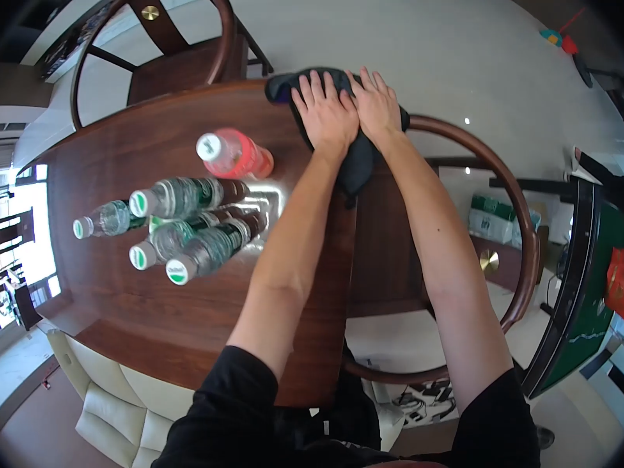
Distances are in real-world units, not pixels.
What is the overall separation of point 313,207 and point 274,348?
7.20 inches

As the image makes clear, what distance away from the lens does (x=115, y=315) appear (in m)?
0.58

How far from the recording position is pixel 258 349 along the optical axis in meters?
0.22

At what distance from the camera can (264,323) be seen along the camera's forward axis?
235mm

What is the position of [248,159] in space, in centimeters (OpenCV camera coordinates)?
(-7.9, -9.3, 28.4)

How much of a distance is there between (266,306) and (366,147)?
0.33 m

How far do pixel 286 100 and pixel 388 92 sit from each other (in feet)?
0.63

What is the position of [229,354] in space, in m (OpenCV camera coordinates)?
(-0.085, 0.123, 0.215)

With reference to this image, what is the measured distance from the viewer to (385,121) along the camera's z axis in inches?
13.89

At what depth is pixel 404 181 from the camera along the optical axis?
30.5 centimetres

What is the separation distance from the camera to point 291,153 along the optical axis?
0.43 metres

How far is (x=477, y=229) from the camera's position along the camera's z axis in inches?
41.42

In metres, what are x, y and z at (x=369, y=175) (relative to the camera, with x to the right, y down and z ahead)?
(0.108, -0.113, 0.440)

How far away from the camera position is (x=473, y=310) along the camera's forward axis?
190 mm

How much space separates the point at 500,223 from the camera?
84.2cm
